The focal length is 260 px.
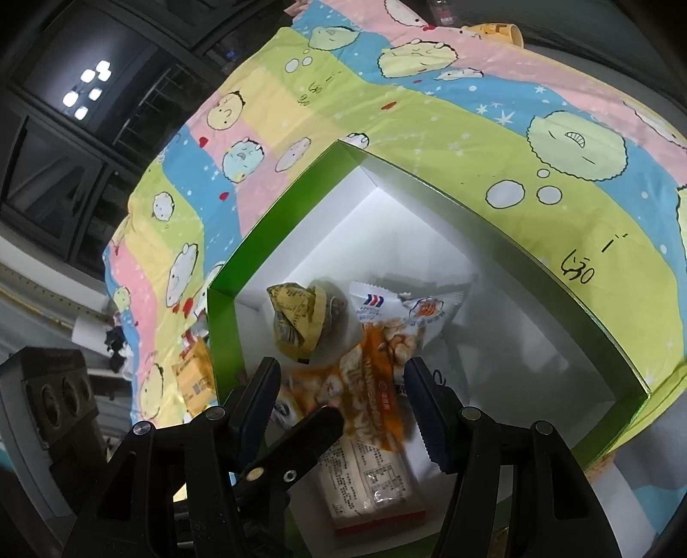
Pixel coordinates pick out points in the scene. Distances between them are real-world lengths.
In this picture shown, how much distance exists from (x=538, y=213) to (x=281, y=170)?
15.40 inches

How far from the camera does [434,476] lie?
0.418 feet

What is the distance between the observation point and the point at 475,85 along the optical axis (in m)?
0.243

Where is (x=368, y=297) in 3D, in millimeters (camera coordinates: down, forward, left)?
(2, 158, -16)

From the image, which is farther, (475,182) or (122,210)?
(122,210)

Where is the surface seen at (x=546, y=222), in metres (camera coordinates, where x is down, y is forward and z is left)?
(-0.053, 0.149, -0.153)

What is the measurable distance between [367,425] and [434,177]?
0.715 feet

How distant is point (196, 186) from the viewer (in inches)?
20.76

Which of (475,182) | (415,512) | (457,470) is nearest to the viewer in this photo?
(457,470)

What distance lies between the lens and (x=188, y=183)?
0.523 metres

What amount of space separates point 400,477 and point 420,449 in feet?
0.073

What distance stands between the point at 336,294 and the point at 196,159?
1.771ft

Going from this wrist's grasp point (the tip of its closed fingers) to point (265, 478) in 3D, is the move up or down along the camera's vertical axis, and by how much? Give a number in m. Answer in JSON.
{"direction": "down", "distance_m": 0.029}

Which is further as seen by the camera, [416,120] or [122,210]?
[122,210]

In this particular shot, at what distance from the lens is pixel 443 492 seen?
0.389 feet

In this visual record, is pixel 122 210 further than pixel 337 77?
Yes

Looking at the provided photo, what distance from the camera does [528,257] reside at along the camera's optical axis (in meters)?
0.084

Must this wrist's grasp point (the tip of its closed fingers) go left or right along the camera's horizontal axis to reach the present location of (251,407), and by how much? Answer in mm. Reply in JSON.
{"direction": "left", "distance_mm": 32}

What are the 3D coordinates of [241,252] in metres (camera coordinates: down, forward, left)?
(-0.040, 0.243, 0.097)

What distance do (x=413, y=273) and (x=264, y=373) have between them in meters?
0.137

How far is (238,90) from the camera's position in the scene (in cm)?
44.4

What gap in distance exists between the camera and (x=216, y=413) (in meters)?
0.075

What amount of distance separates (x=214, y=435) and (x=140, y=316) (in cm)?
75.2

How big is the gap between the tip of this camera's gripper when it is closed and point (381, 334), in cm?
2.8

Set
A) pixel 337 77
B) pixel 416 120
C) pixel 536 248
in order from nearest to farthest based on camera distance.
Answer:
pixel 536 248 < pixel 416 120 < pixel 337 77

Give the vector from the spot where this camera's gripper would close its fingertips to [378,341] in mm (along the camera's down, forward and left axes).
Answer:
(-11, 10, -19)

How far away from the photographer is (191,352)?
0.938 feet
